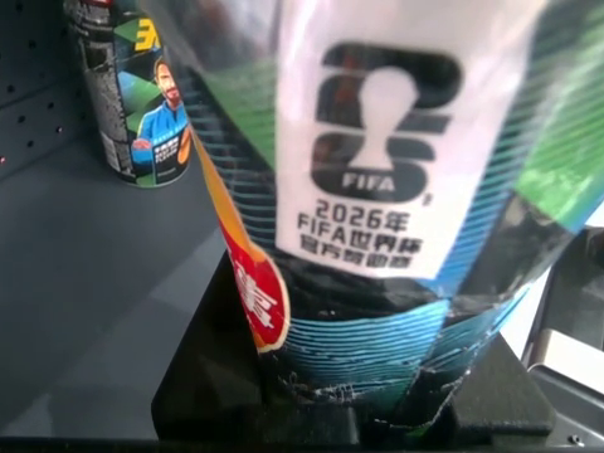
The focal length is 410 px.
Estimate the camera's range to the held can at (395, 188). (Unit: cm) About 4.3 cm.
Estimate the camera's range to the point at (551, 310). (Unit: cm) About 45.2 cm.
Estimate the camera's range to the point at (18, 391). (Unit: cm) About 22.0 cm.
